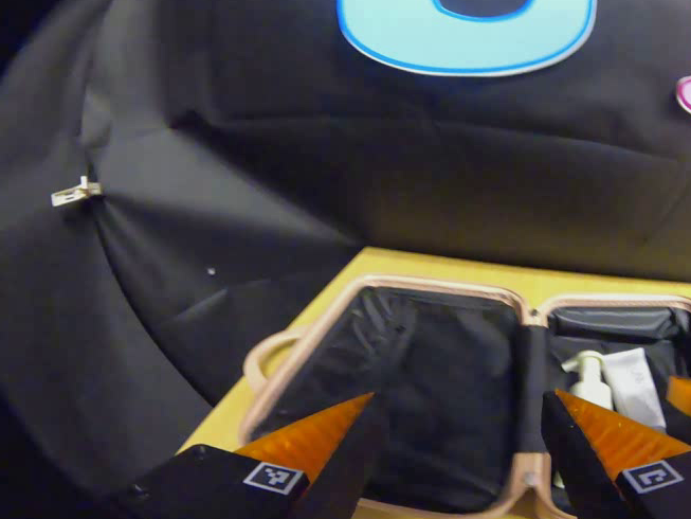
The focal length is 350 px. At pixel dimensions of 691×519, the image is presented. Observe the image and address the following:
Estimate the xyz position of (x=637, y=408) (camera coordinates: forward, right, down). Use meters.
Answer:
(0.215, 0.265, 0.180)

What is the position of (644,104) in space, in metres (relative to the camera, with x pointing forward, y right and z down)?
(0.222, 0.297, -0.194)

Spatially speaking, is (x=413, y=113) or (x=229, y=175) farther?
(x=229, y=175)

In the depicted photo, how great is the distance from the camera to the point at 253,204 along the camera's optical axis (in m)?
0.580

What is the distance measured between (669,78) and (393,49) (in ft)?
1.000

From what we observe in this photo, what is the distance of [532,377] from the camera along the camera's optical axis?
25.2 cm

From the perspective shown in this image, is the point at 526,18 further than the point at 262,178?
No

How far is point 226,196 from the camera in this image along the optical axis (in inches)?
22.31

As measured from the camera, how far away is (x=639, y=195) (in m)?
0.302

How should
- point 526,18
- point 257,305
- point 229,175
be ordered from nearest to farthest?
point 526,18, point 229,175, point 257,305

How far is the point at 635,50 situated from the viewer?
0.187 meters

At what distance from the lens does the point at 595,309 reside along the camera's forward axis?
32.3cm

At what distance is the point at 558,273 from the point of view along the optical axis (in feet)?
1.565

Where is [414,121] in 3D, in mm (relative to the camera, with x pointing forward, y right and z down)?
(364, 70, -181)

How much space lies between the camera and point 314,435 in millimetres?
111

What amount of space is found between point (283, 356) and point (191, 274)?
0.305 meters

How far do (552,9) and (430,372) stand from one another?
1.441 feet

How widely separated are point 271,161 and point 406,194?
22.0cm

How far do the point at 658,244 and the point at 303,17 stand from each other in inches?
24.11

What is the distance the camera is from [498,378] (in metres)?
0.291

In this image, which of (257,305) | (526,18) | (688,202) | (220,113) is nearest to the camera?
(526,18)

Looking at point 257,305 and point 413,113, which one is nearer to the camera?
point 413,113

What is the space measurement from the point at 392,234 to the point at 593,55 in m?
0.421
